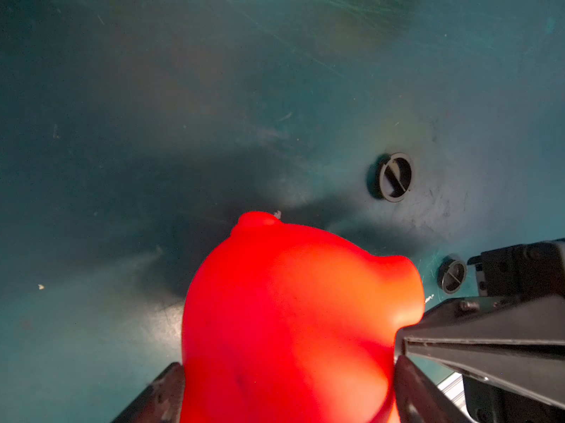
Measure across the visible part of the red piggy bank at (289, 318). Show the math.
Real size ~ 10.0 cm
Endpoints: (183, 316), (417, 322)
Size in pixels = sqrt((417 - 183)**2 + (322 - 316)**2) = 234 px
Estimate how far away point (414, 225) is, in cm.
21.0
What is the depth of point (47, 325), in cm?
12.5
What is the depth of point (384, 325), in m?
0.092
